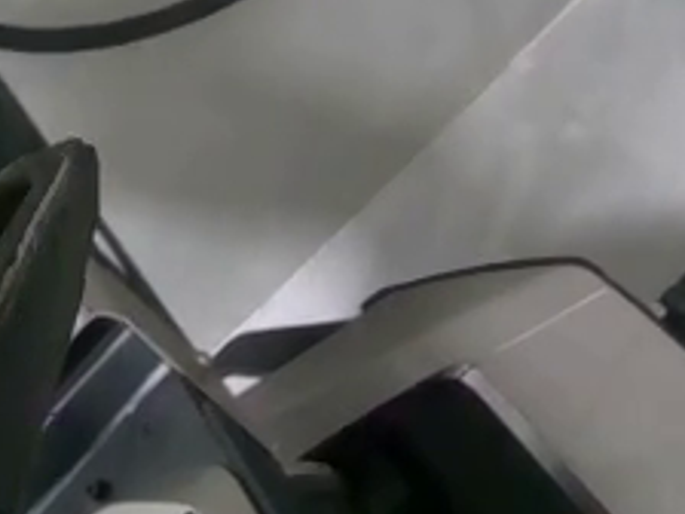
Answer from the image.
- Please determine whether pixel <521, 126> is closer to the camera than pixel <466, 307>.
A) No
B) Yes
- A
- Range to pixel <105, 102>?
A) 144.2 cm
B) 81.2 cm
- B
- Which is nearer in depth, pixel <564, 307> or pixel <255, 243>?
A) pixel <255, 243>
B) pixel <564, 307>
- B
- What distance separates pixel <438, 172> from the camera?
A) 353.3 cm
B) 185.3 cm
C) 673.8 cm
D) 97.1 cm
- D
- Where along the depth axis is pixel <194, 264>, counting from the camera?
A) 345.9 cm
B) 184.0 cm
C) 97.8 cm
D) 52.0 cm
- C
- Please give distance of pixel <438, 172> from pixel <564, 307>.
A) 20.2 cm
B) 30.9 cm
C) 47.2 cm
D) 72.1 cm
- B
